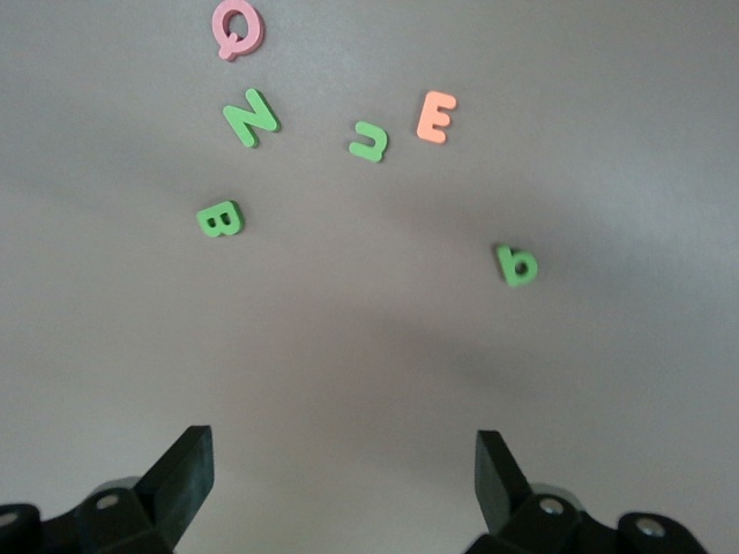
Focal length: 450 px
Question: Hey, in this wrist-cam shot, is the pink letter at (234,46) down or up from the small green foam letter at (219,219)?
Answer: up

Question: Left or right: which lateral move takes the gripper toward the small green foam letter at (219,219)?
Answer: left

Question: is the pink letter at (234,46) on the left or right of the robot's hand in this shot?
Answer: left

